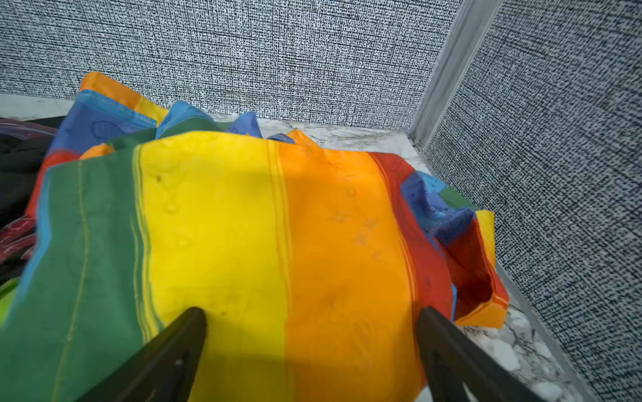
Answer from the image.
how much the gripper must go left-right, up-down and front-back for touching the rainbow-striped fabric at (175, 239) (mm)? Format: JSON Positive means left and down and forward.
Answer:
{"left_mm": 55, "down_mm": -30, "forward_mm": 14}
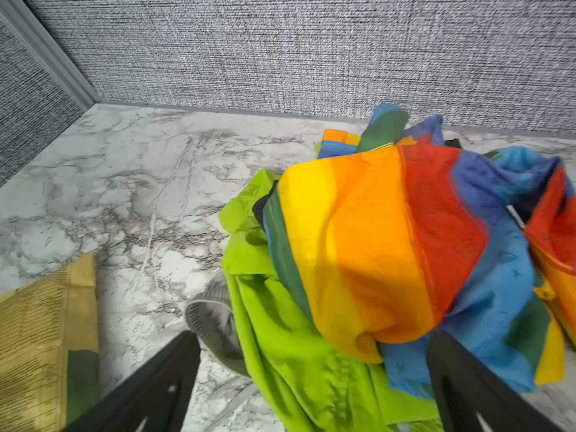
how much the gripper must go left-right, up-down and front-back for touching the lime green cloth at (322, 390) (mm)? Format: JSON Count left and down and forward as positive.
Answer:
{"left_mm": -8, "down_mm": 122, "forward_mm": 49}
